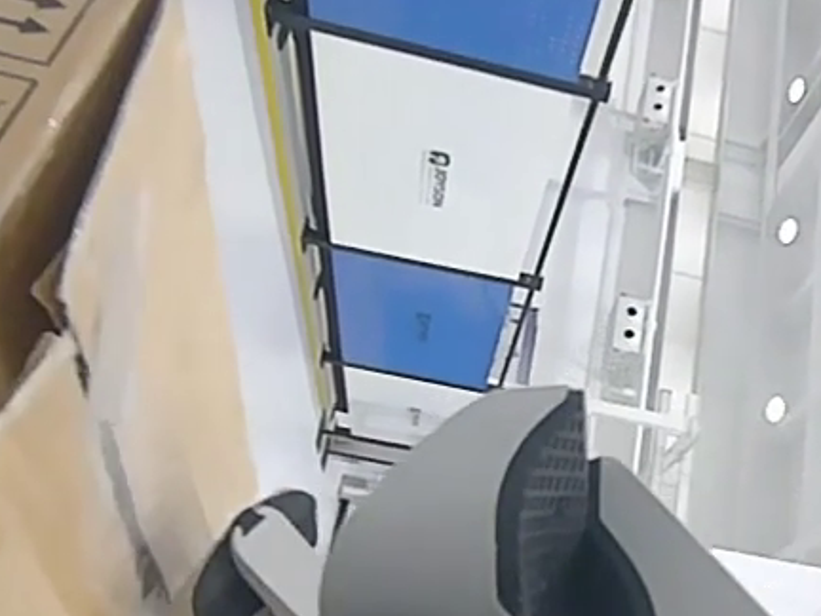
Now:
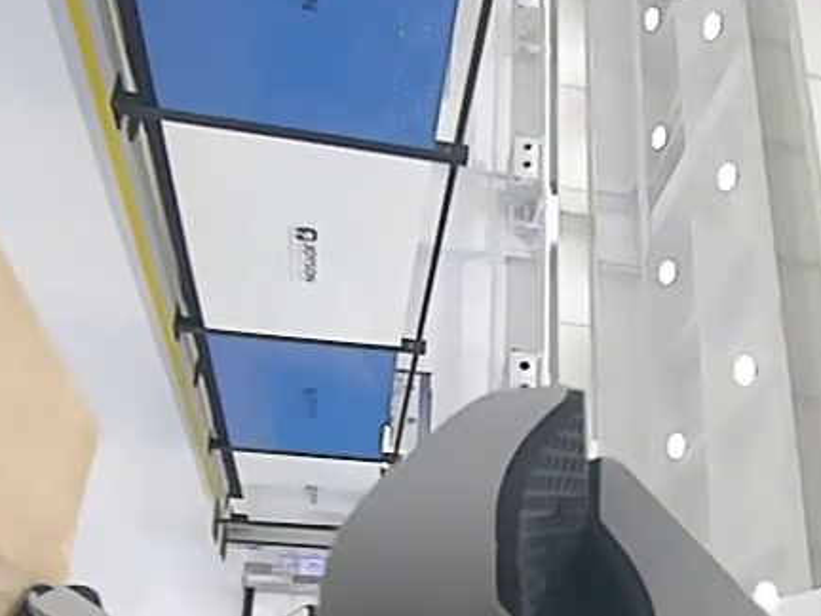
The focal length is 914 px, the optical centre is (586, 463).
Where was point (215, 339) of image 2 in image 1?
[339, 254]
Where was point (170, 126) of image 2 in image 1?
[318, 37]
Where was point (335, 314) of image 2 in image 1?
[457, 241]
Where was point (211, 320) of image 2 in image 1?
[337, 235]
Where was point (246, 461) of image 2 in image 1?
[355, 377]
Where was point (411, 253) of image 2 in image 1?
[540, 187]
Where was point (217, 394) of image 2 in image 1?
[335, 308]
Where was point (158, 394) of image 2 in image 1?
[280, 302]
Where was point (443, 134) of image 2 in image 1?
[588, 68]
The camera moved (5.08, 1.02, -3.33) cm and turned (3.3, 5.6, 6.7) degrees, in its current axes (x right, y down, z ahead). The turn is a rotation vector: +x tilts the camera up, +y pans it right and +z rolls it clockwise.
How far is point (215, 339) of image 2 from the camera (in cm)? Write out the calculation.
Same point in image 1: (339, 254)
Lens distortion: small
Corrected for the turn = (339, 254) rotated by (-3.3, -5.6, -6.7) degrees = (223, 339)
Disparity in x = 223 - 215 = 8 px, too small to triangulate
Depth by eye ≈ 432.7 cm
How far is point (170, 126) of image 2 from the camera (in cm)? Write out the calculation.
Same point in image 1: (318, 37)
Lens distortion: too large to triangulate
Depth by eye ≈ 308.2 cm
